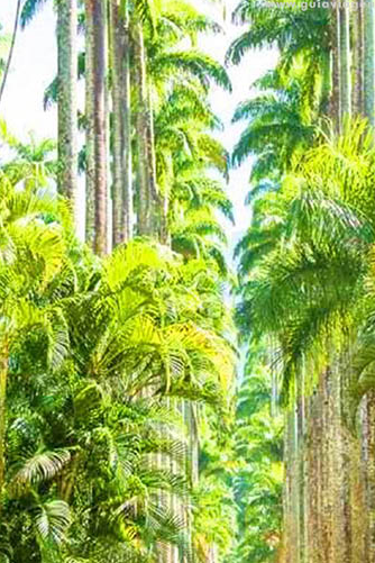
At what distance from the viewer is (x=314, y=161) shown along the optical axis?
68.8 ft

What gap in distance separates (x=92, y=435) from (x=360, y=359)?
356 centimetres

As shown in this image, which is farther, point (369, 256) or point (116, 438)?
point (369, 256)

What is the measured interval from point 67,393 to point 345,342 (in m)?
9.74

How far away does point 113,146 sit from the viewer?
3423 cm

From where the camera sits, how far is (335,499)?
3237 centimetres

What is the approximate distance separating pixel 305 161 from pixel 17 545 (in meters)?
9.48

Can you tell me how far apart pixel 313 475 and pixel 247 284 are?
378 inches

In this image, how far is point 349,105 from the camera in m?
32.4

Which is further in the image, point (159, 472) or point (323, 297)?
point (323, 297)

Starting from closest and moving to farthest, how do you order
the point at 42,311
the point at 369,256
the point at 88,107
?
the point at 42,311 → the point at 369,256 → the point at 88,107

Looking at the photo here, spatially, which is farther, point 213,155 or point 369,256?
point 213,155

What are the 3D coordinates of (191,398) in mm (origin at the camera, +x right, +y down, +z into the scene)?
(49, 1459, 17312)

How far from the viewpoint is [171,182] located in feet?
159

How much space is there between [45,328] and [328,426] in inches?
874

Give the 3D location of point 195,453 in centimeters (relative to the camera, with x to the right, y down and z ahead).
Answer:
(36, 744, 5988)

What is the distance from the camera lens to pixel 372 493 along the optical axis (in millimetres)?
26409

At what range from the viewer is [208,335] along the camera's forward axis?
17.0 metres

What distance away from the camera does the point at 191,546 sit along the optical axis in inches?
694

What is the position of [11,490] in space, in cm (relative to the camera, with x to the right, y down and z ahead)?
(-187, 222, 1473)

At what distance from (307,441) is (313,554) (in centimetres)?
479

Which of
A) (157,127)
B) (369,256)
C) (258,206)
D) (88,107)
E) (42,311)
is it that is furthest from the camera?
(258,206)

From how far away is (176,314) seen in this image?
16907mm
